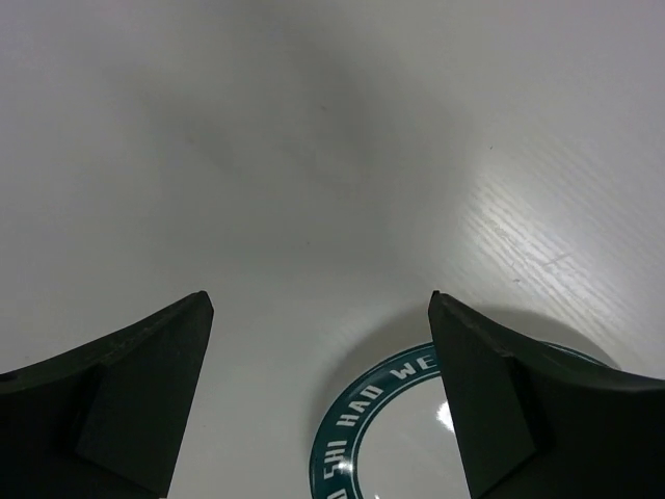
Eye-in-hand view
pixel (239, 277) further than 9 cm from cam
A: No
B: Yes
B

Pixel (144, 401) is how far from the camera?
A: 15.1 cm
B: 9.8 cm
B

how far between pixel (144, 401) and pixel (10, 270)
A: 19.7 cm
B: 42.2 cm
A

Give the depth of pixel (639, 227) relative to the camera.
A: 36.4 cm
B: 74.8 cm
C: 153.4 cm
D: 17.8 cm
D

Which is nearer in depth, pixel (470, 205) or pixel (10, 270)?
A: pixel (470, 205)
B: pixel (10, 270)
A

distance from pixel (239, 277) to pixel (524, 347)?
A: 5.2 cm
B: 8.9 cm
C: 26.4 cm
D: 15.4 cm
D

How far is pixel (203, 341) from where the picture was taken?
A: 14.1 cm
B: 9.4 cm
A

